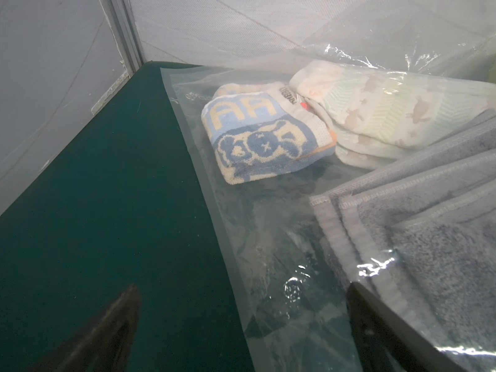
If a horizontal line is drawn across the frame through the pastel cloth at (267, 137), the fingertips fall below it.
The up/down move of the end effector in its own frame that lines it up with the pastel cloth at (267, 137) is 1 in up.
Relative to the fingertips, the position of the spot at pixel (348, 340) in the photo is lower.
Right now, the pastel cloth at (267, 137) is 6 in from the gripper tips.
